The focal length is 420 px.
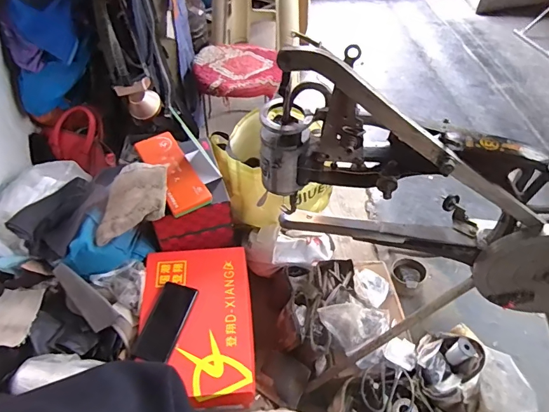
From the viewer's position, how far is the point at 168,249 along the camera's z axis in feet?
2.83

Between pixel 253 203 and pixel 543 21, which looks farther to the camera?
pixel 543 21

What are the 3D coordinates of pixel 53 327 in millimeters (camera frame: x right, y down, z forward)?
(-404, 221, 742)

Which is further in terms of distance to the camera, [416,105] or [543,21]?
[543,21]

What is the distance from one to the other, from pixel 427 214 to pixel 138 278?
0.72 metres

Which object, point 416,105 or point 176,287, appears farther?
point 416,105

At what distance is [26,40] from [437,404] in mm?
1084

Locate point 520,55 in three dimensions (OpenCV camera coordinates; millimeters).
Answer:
(854, -522, 1474)

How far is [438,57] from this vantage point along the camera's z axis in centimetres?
146.8

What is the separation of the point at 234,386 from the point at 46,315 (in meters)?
0.37

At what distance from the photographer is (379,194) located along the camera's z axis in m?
1.12

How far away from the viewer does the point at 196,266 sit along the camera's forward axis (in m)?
0.84

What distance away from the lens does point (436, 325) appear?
3.054 ft

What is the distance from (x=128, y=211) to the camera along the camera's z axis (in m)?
0.78

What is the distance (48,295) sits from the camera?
76.1 centimetres

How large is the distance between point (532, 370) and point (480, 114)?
0.79 metres

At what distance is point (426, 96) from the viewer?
1355 mm

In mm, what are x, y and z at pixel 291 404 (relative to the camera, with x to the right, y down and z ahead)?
(31, 367, 772)

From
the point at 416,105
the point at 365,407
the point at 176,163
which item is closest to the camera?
the point at 365,407

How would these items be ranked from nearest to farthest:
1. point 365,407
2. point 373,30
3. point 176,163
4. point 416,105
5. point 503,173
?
point 503,173 → point 365,407 → point 176,163 → point 416,105 → point 373,30

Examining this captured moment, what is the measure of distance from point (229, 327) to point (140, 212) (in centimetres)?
27.3

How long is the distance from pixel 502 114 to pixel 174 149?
1029mm

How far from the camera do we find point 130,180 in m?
0.80
